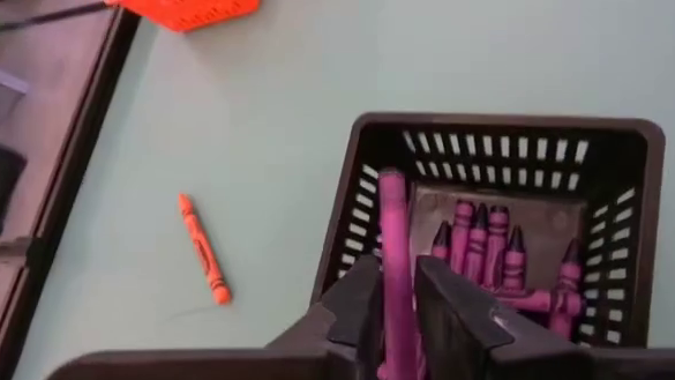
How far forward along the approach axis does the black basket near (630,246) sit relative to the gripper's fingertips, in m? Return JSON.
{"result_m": 0.017}
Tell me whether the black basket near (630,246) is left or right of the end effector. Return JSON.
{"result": "right"}
